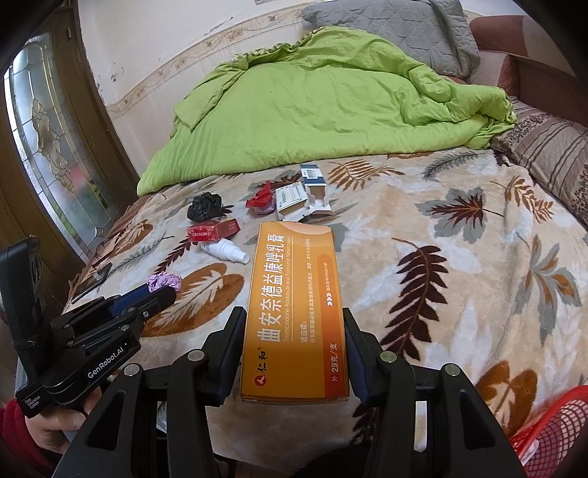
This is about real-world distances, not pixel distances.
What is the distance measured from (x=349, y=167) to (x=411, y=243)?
0.27 meters

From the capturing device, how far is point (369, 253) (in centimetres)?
25.3

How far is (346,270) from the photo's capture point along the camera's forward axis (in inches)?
9.61

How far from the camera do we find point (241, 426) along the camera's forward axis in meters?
0.15

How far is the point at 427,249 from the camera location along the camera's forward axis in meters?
0.23

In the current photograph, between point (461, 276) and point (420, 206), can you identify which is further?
point (420, 206)

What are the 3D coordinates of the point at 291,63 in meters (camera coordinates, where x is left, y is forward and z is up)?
(-0.006, 0.613, 0.705)

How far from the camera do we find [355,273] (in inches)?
9.32

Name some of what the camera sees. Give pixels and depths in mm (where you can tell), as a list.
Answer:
- long orange medicine box (296,313): 99 mm
- red mesh basket (551,430)
- stained-glass door panel (55,146)

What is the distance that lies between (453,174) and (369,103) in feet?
1.07

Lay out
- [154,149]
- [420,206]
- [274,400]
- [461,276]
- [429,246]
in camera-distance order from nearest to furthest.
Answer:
[274,400] < [461,276] < [429,246] < [420,206] < [154,149]

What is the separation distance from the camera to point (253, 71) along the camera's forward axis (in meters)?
0.58

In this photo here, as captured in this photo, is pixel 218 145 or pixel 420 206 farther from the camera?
pixel 218 145

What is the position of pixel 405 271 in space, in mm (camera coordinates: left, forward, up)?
(-123, 218, -19)

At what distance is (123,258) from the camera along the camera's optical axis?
17.34 inches

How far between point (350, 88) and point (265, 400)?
2.330 feet

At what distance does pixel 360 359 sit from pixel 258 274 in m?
0.06

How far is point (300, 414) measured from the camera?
0.15 metres
